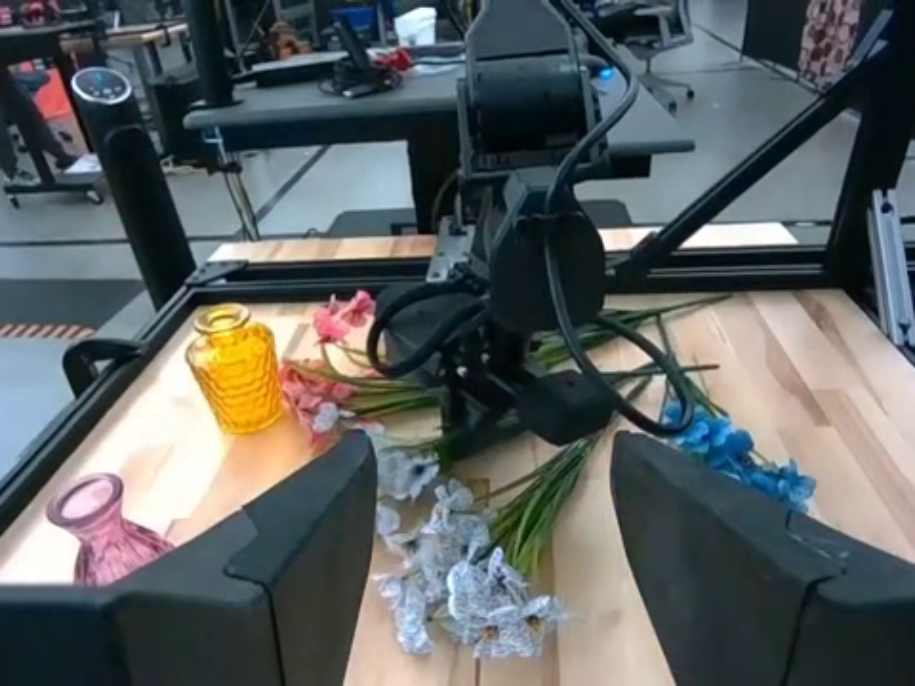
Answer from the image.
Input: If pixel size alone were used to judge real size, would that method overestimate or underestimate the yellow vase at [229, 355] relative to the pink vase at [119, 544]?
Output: underestimate
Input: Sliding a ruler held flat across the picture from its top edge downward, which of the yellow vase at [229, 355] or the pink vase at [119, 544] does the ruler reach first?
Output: the yellow vase
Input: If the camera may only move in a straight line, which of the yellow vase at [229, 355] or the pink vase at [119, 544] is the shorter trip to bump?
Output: the pink vase
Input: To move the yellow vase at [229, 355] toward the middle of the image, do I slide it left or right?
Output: right
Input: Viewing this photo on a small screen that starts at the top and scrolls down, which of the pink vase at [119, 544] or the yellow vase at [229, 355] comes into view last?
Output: the pink vase
